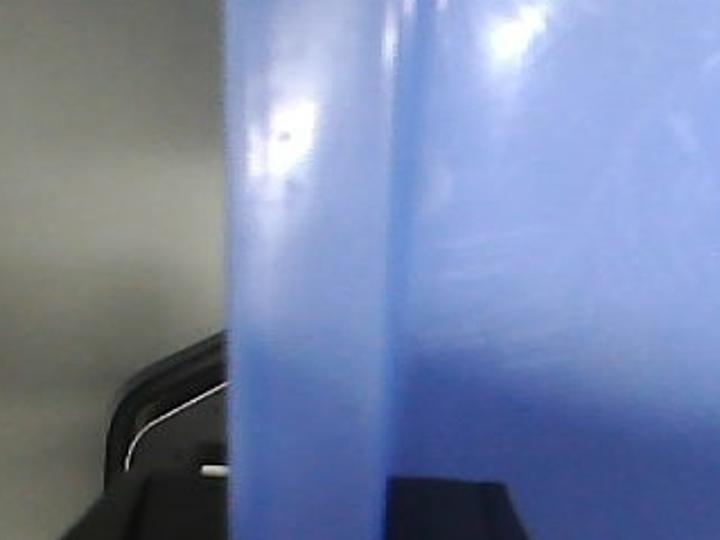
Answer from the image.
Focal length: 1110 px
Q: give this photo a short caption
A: close-up of a shiny blue surface
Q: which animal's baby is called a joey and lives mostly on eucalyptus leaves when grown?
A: the koala
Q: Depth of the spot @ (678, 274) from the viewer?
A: 13cm
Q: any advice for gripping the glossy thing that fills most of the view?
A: back off a little to find its edges first, then grip gently since the smooth surface could slip.
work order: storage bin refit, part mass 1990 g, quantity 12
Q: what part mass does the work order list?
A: the work order lists a part mass of 1990 g.
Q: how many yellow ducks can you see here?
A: there are no yellow ducks in view.
